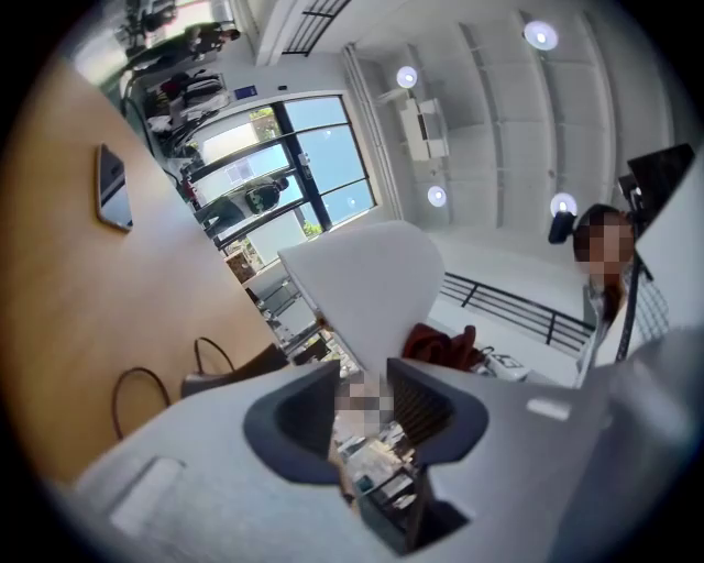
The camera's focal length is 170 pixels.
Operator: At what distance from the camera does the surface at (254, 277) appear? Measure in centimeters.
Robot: 306.9 cm
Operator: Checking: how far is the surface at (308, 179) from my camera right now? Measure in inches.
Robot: 134.4 in
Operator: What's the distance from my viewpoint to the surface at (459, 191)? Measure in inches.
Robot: 147.9 in
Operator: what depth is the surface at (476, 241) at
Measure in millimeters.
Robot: 3645 mm
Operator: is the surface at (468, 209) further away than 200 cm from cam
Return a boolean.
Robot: true
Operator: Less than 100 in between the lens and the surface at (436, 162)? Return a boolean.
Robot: false
